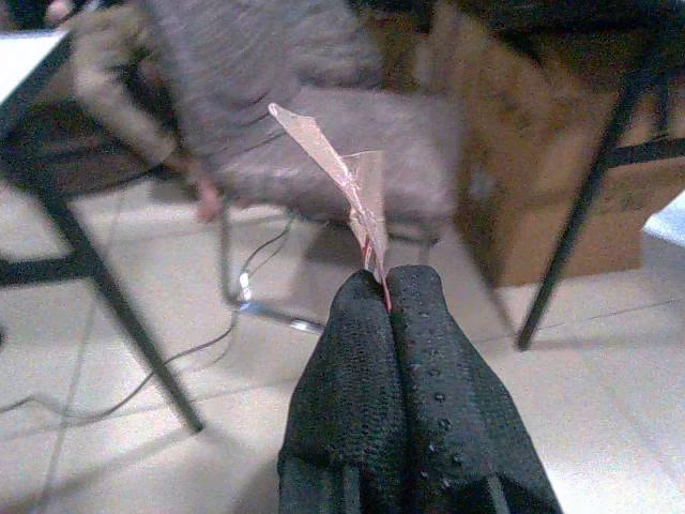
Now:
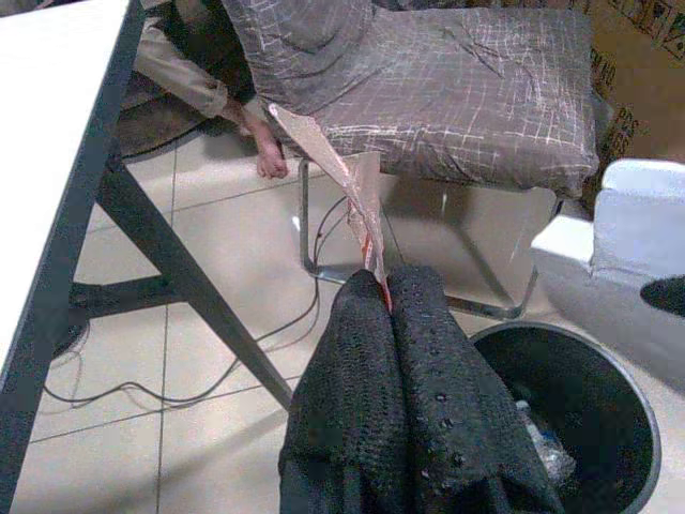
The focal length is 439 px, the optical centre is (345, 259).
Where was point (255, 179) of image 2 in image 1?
[190, 222]
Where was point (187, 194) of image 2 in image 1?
[126, 229]
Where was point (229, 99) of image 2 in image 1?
[176, 149]
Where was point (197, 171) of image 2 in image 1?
[138, 211]
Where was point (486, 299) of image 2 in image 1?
hidden
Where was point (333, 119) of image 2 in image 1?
[249, 161]
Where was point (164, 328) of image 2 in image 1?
[79, 346]
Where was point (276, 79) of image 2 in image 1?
[202, 124]
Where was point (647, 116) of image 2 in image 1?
[511, 186]
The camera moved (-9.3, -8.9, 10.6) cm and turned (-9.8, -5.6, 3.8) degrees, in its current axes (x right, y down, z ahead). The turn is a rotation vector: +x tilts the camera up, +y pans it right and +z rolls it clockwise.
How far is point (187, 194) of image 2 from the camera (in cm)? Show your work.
Match in image 1: (126, 229)
Lens distortion: small
Corrected for the turn = (126, 229) rotated by (9.8, 5.6, -3.8) degrees = (169, 168)
Parallax in y = 168 - 194 = -26 px
Pixels from centre = 168 - 259 = -91 px
Depth = (focal length * move down - pixels from centre * move ahead) / parallax = (439 * (-8.9) - (-91) * 10.6) / (-26) = (-3907.1 - (-964.6)) / (-26) = -2942.5 / (-26) = 113.2 cm
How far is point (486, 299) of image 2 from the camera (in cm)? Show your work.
Match in image 1: hidden, so can't triangulate
Estimated depth ≈ 88.8 cm
